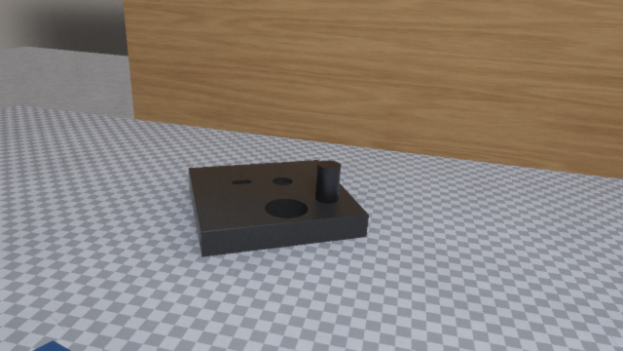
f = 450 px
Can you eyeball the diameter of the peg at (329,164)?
2 cm

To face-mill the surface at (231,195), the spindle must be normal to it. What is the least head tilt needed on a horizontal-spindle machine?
90°

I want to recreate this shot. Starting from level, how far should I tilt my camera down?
23°

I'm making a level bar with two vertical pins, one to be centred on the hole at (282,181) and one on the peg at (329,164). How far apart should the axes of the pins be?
5 cm

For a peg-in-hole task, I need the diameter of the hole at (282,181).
2 cm

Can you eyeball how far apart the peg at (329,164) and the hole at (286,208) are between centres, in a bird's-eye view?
4 cm

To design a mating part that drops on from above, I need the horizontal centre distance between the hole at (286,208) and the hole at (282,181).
5 cm

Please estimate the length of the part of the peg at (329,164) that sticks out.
3 cm

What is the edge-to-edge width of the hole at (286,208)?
3 cm

